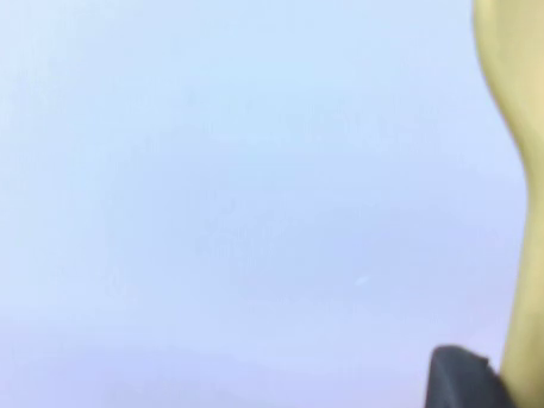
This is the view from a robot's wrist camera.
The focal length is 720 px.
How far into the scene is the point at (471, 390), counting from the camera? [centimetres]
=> 9.9 centimetres
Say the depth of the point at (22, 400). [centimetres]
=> 34.7 centimetres
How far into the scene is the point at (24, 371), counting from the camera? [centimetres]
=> 34.1 centimetres
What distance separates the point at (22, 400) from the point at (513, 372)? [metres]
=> 0.289 metres
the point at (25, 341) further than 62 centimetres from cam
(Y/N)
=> N
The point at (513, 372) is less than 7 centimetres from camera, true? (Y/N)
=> N
